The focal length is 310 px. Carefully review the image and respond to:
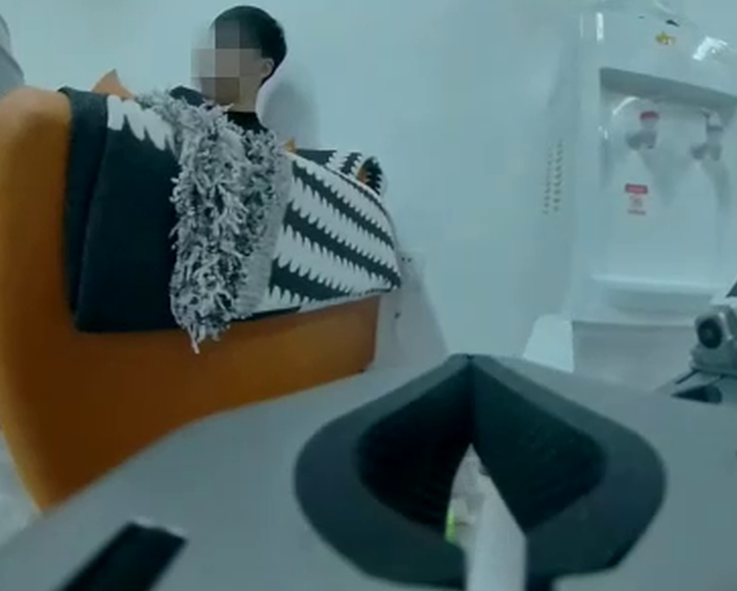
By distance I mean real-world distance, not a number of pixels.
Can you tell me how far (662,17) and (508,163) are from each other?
17.48 inches

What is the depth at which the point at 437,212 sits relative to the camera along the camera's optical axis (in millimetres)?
686

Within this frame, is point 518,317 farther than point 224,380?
Yes

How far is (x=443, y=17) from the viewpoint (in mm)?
579

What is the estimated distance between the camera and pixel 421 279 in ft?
2.405

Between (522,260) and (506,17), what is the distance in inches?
25.57

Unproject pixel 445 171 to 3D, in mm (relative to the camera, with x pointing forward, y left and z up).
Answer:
(660, -171, 286)

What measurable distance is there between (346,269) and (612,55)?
18.99 inches

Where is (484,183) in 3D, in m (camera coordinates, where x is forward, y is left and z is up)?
(0.630, -0.256, 0.250)

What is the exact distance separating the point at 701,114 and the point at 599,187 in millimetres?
225

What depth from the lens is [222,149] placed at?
0.252 metres

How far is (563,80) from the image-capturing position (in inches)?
13.38

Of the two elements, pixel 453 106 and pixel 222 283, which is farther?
pixel 453 106

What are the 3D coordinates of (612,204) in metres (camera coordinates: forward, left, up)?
(0.302, -0.314, 0.106)

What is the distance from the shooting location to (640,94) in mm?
244

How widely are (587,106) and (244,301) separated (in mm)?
450

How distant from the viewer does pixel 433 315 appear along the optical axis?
2.426ft

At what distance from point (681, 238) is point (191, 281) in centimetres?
55.7

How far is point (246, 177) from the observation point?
275mm

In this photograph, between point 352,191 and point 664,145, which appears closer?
point 664,145

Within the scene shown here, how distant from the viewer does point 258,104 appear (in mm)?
841
